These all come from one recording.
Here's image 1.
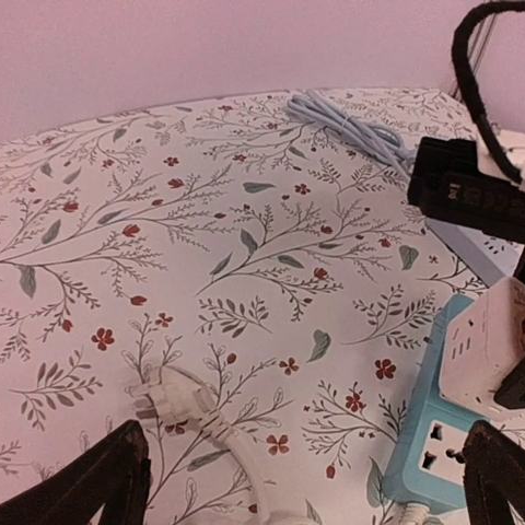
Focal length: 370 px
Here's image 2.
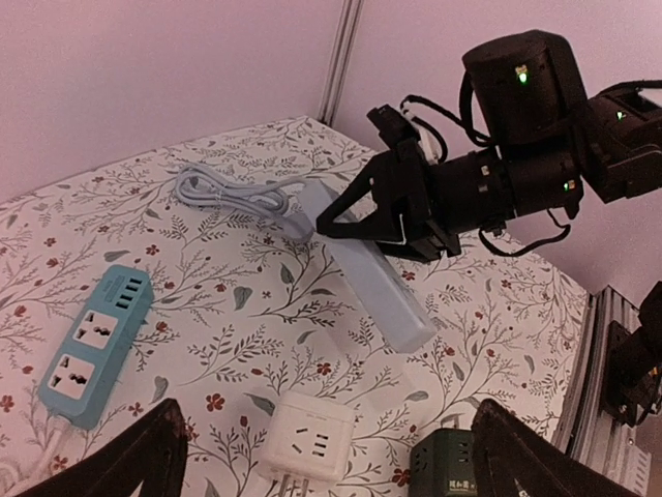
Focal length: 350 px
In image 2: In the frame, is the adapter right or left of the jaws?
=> Left
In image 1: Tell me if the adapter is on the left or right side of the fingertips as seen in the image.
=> Right
